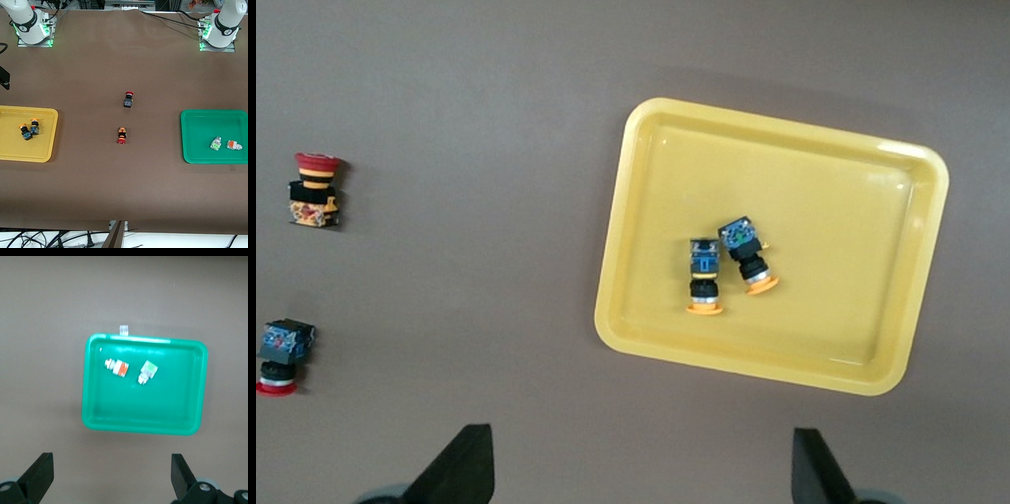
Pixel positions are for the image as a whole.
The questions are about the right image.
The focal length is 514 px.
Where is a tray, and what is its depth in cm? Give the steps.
Location: (838, 187)
Edge pixels: (609, 219), (927, 276)
Size in pixels = sqrt((927 - 609)^2 + (276 - 219)^2) = 323 px
True size: about 33.4 cm
Depth = focal length * true size / size in pixels = 514 * 33.4 / 323 = 53.2 cm
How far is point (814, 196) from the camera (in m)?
0.55
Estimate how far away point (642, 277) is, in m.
0.56
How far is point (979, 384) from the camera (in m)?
0.56
